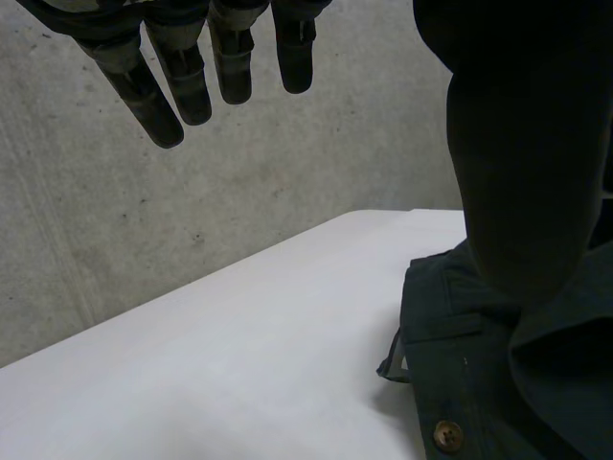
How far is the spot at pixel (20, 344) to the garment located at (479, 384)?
~23.6 inches
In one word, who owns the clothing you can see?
Unknown
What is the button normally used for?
Fastening clothing
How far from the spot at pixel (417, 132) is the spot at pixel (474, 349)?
~39.7 inches
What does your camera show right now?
Dark gripper fingers hang over a white surface where a dark green garment lies on the right, with a grey concrete-like surface beyond.
